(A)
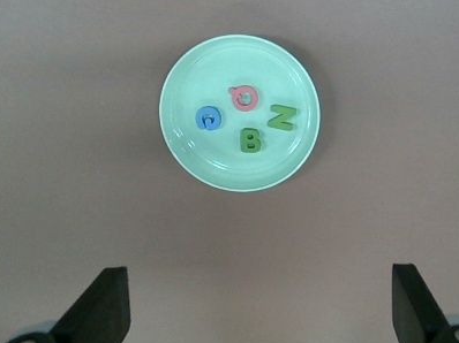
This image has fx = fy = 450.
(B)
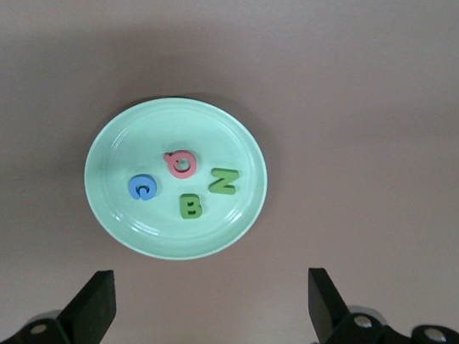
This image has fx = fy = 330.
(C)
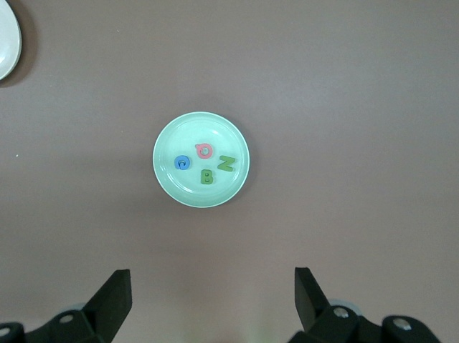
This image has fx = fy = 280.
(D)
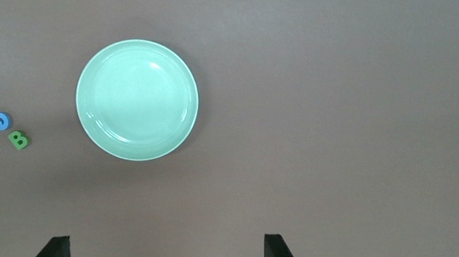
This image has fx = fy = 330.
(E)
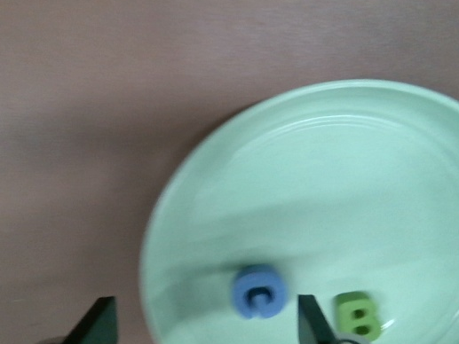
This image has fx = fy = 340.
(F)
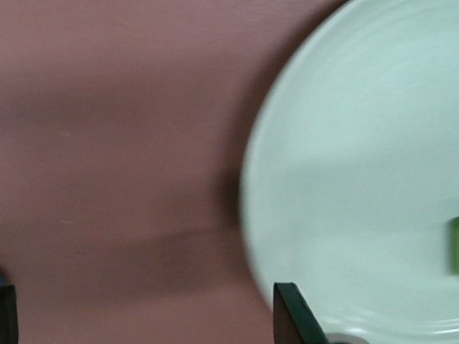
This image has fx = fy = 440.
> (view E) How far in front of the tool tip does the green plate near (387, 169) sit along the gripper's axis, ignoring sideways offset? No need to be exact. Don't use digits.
Two centimetres.
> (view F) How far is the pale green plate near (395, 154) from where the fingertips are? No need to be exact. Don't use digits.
Thirteen centimetres.
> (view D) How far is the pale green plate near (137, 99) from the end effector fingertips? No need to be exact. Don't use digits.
Forty-one centimetres.
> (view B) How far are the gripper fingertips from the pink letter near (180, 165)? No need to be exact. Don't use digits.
Twenty-two centimetres.
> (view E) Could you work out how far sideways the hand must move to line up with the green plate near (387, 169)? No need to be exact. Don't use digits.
Right by nine centimetres.
